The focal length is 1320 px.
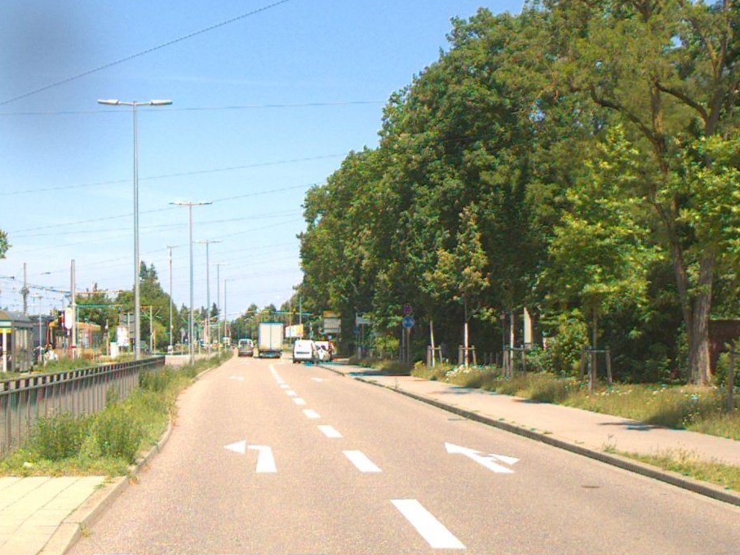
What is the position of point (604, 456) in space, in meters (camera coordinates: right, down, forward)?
(3.14, 2.30, 17.92)

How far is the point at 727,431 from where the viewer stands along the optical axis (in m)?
20.6

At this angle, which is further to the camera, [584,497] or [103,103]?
[103,103]

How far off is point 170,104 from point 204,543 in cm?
3270

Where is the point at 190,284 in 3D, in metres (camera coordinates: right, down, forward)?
(-9.64, 0.36, 70.29)

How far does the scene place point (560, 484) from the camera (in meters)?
14.6

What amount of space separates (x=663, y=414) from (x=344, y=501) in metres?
12.4

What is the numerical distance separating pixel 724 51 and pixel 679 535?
33.2 meters

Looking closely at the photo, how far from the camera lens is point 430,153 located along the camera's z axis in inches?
2379

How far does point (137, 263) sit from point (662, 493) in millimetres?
29064

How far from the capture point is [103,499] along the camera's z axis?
11.7 metres

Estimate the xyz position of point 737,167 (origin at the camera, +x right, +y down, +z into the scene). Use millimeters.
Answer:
(5675, -1608, 20915)

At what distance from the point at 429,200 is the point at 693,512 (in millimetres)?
48278

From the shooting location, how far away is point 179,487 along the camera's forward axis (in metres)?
13.8

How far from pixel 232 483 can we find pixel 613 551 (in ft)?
18.2

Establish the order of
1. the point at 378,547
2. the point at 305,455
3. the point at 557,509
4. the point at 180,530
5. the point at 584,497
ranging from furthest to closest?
the point at 305,455 → the point at 584,497 → the point at 557,509 → the point at 180,530 → the point at 378,547

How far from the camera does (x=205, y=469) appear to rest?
1595cm

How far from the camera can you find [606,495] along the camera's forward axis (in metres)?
13.5

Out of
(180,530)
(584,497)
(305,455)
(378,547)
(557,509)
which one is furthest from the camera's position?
(305,455)

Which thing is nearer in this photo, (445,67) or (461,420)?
(461,420)

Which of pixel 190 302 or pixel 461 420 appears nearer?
pixel 461 420

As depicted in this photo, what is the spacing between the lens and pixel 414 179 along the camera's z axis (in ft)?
201

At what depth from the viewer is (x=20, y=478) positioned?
13.6 m
